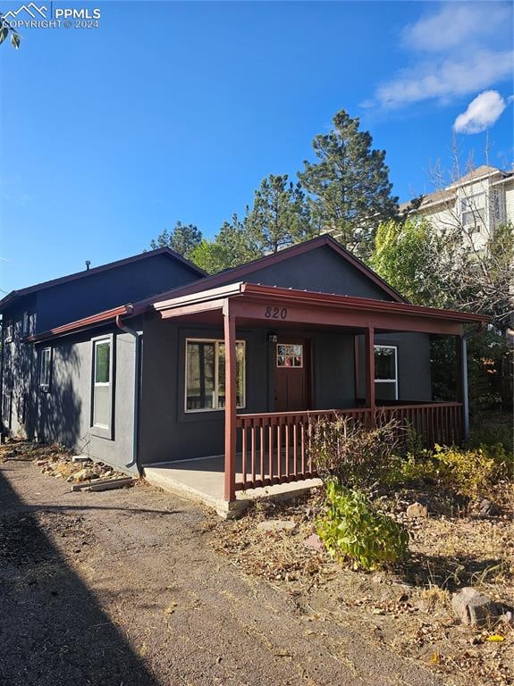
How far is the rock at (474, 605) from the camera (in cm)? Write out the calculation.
Edges: (451, 607), (496, 607)
Real size ~ 30.6 cm
Apparent size = 496 - 451 = 45 px
Focal length ~ 460 px
Distance = focal length * real size / apparent size = 460 * 30.6 / 45 = 312.8 cm
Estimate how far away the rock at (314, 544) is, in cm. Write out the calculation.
Edges: (310, 535), (320, 553)
Real size ~ 20.6 cm
Apparent size = sqrt((320 - 310)**2 + (553 - 535)**2) = 21 px
Distance = focal length * real size / apparent size = 460 * 20.6 / 21 = 451.2 cm
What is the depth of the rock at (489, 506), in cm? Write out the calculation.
Edges: (478, 510), (499, 510)
Real size ~ 26.6 cm
Apparent size = 499 - 478 = 21 px
Distance = focal length * real size / apparent size = 460 * 26.6 / 21 = 582.7 cm
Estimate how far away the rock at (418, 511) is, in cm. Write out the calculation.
Edges: (406, 510), (427, 510)
Real size ~ 26.0 cm
Apparent size = 427 - 406 = 21 px
Distance = focal length * real size / apparent size = 460 * 26.0 / 21 = 569.5 cm
